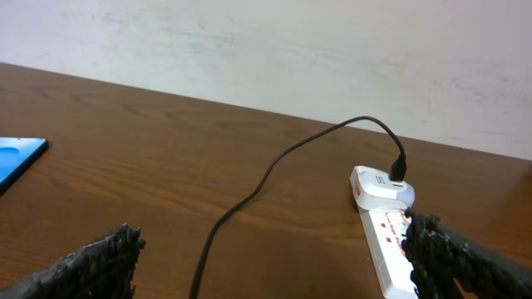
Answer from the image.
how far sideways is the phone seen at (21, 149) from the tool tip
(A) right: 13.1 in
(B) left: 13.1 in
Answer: (B)
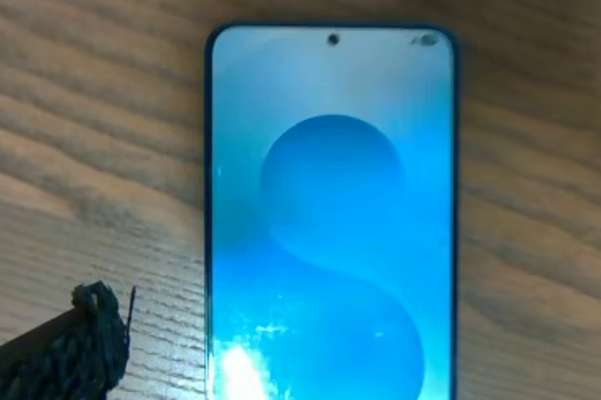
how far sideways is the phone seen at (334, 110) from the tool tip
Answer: Left: 0.5 in.
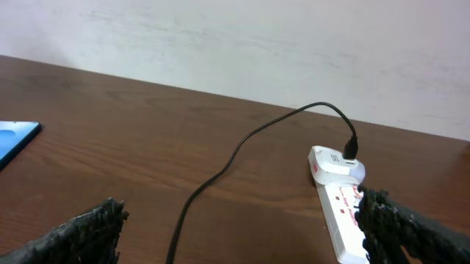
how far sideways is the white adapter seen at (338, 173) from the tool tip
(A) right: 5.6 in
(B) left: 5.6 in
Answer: (A)
